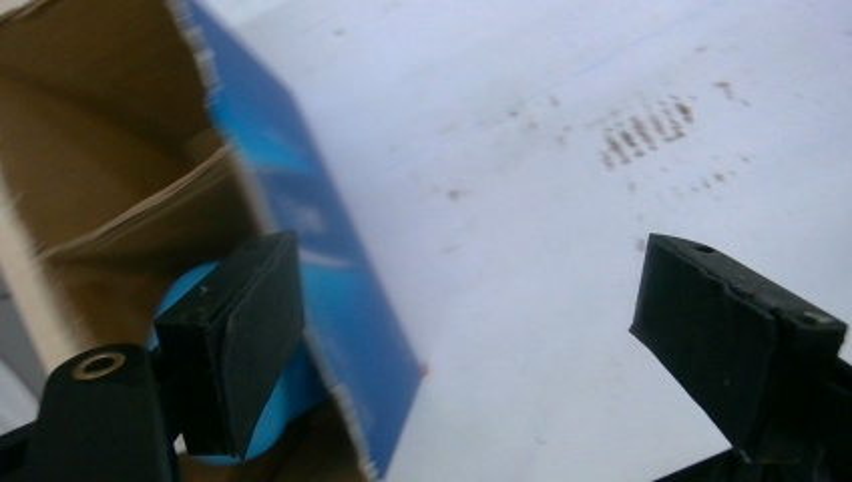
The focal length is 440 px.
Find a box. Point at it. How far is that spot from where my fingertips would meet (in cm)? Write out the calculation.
Where the fingertips would meet: pixel (465, 266), depth ~ 11.2 cm
Box: pixel (107, 93), depth ~ 25.1 cm
Forward = object depth - fingertip depth = 25.1 - 11.2 = 13.9 cm
Right of the fingertips ~ -19.5 cm
Down from the fingertips ~ -9.2 cm
Distance = sqrt(forward**2 + right**2 + down**2) = sqrt(13.9**2 + (-19.5)**2 + (-9.2)**2) = 25.7 cm
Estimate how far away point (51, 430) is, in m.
0.051
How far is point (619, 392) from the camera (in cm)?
32.0
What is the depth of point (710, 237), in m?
0.316
